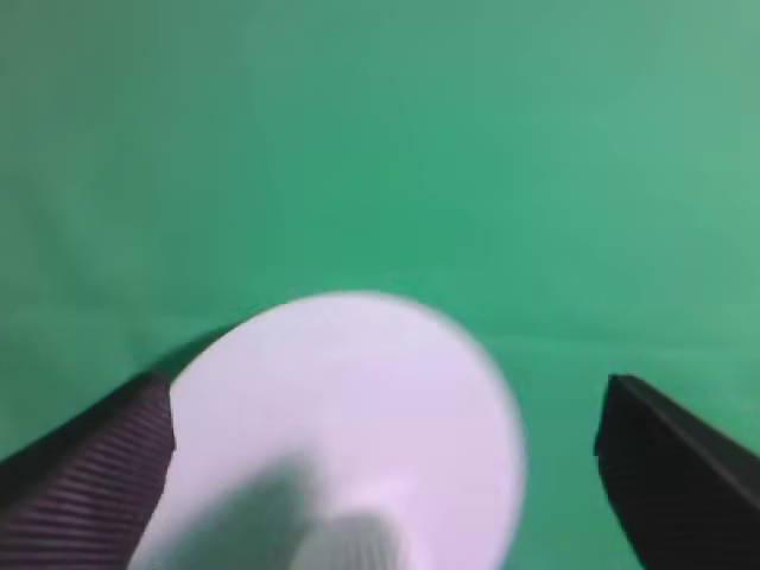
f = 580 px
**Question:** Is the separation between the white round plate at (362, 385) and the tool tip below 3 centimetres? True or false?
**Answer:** false

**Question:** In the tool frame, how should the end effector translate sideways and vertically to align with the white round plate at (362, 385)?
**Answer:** left 0.8 centimetres and down 2.4 centimetres

